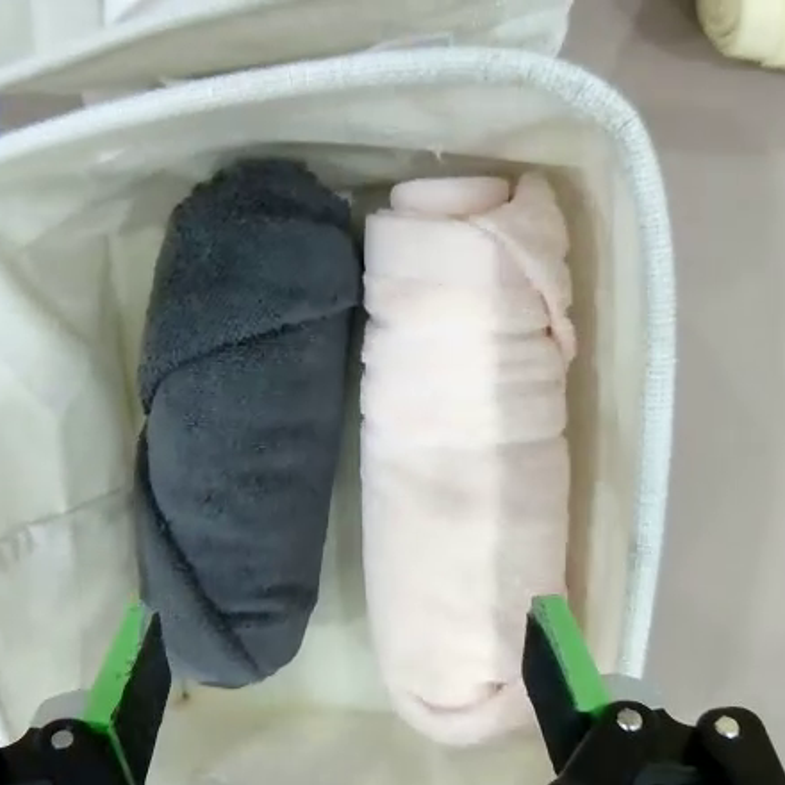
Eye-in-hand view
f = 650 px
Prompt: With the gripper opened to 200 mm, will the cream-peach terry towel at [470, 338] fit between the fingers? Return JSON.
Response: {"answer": true}

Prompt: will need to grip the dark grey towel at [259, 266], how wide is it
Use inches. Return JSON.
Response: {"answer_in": 3}

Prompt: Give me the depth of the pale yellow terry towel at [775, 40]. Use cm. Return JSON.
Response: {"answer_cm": 16}

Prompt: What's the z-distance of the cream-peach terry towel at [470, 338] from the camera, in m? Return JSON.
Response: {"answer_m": 0.20}

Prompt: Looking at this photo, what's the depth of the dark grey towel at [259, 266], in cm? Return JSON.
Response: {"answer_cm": 20}

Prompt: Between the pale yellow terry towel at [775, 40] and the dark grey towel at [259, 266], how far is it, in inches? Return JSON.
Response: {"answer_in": 8}

